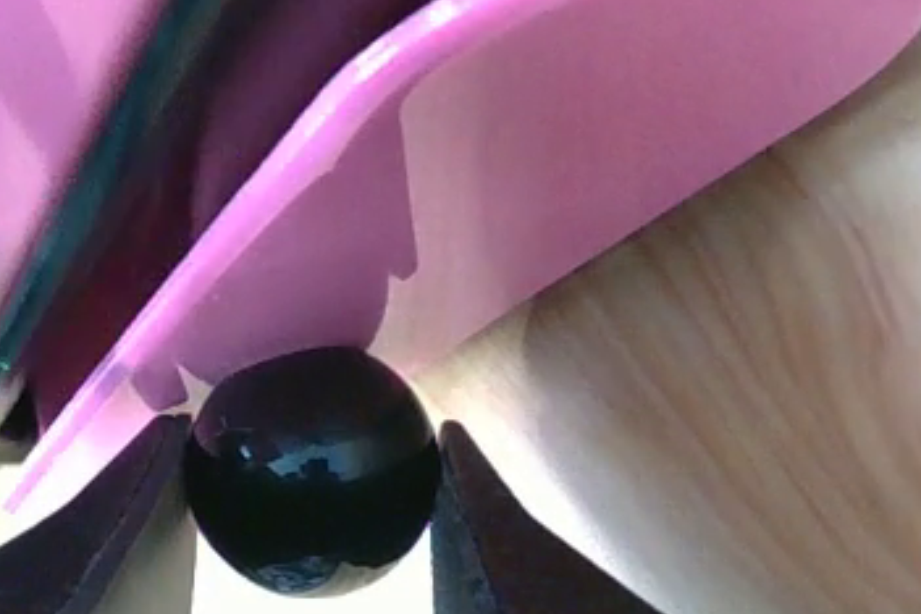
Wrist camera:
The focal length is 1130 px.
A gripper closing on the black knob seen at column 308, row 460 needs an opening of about 1.1 inches.
